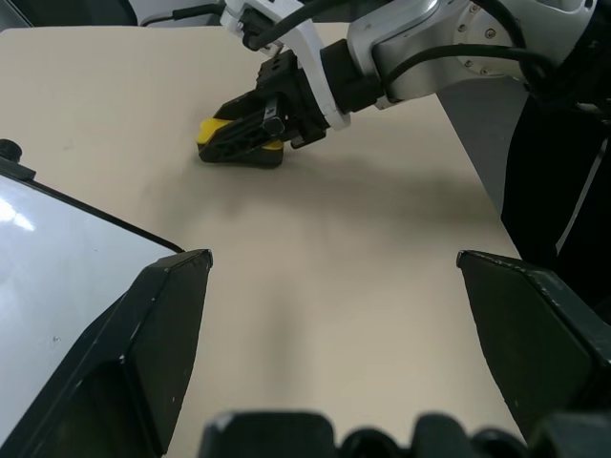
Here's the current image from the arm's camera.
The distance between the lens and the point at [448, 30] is 8.7 inches.
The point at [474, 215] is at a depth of 11.9 inches.
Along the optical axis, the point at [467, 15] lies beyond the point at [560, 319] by 5.9 inches.
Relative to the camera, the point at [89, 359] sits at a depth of 2.3 inches.
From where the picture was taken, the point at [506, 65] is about 9.0 inches away.
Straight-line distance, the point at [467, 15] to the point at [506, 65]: 1.6 inches.
